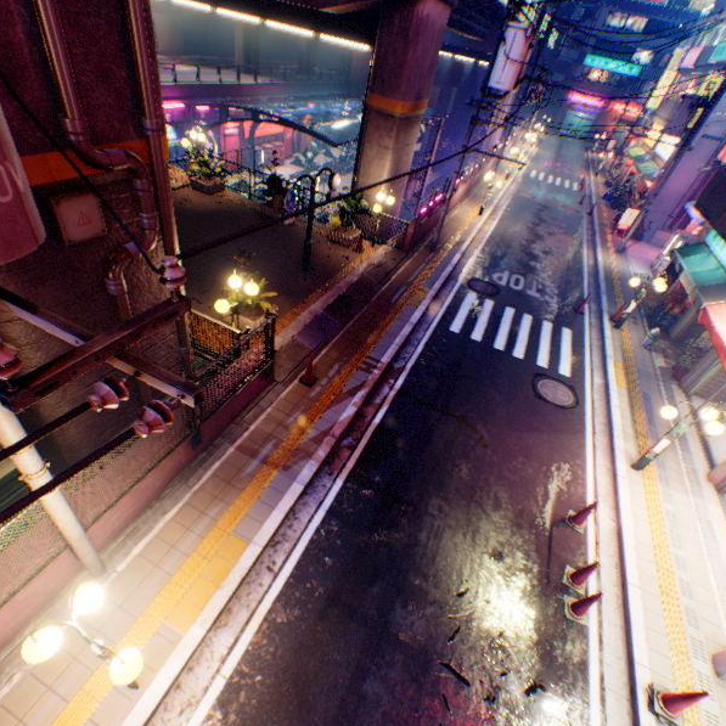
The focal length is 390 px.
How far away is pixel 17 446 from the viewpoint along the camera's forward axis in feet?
5.27

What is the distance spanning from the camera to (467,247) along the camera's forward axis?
19.1 metres

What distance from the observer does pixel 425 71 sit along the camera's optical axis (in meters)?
14.6

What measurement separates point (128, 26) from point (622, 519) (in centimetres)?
1185

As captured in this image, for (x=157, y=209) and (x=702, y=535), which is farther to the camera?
(x=702, y=535)

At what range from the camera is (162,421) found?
1.79m

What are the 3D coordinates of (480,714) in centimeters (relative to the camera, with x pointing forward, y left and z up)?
(555, -171, -511)

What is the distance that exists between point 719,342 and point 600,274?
10577 millimetres

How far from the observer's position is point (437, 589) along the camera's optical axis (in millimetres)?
6763

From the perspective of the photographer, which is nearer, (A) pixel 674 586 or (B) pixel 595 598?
(B) pixel 595 598

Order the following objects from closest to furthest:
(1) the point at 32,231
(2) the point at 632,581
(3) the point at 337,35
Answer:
1. (1) the point at 32,231
2. (2) the point at 632,581
3. (3) the point at 337,35

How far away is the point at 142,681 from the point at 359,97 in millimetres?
52221

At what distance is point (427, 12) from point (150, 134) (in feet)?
39.4

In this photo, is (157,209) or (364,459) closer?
(157,209)

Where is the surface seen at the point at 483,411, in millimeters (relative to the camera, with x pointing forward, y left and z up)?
(10491, -3243, -1321)

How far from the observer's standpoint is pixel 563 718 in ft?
18.7

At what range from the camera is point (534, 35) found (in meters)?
11.9

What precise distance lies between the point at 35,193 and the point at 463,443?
8933 mm

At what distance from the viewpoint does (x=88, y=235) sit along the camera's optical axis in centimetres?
526

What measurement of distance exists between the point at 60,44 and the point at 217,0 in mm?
16133

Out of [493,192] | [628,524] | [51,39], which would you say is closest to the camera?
[51,39]

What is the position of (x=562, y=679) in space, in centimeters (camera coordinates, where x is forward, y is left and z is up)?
(608, -316, -501)

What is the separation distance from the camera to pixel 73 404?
6.29 metres
